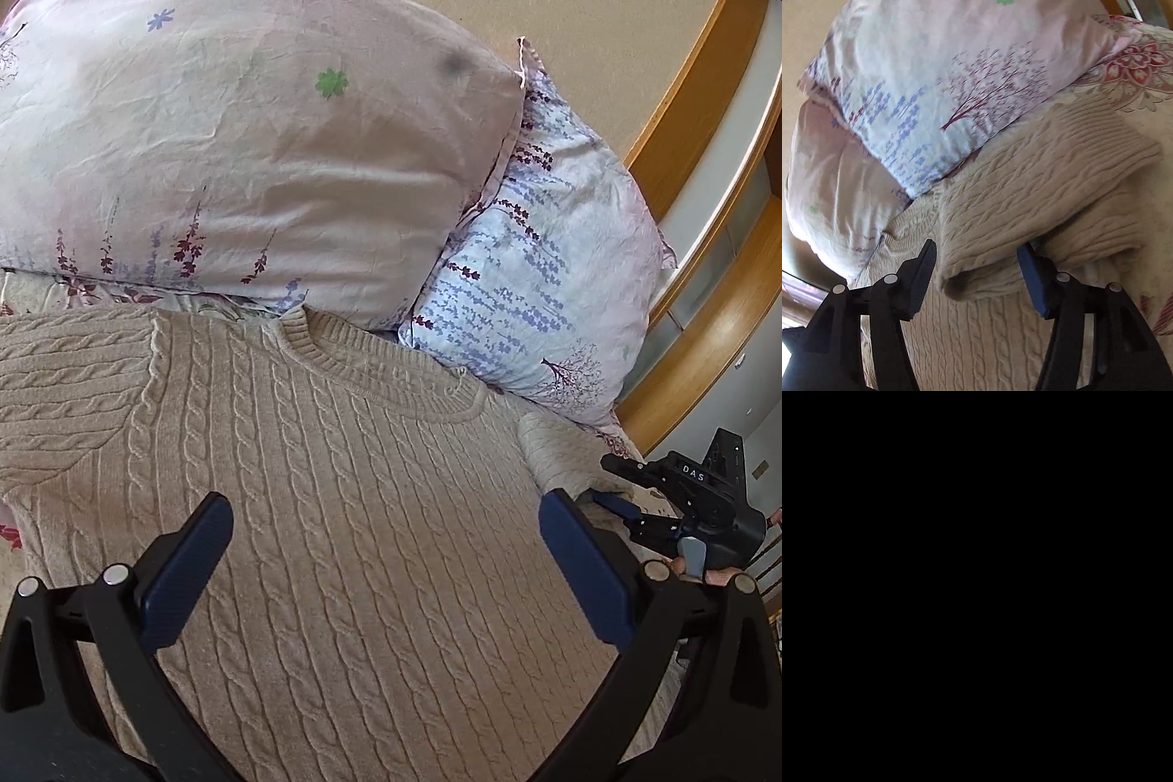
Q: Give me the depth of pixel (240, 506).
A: approximately 16 cm
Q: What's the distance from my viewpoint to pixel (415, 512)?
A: approximately 22 cm
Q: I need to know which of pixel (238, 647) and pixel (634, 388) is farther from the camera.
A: pixel (634, 388)
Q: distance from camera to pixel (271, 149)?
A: approximately 19 cm
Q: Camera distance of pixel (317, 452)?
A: approximately 22 cm
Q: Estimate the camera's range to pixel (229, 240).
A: approximately 23 cm
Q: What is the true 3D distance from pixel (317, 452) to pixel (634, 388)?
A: approximately 181 cm
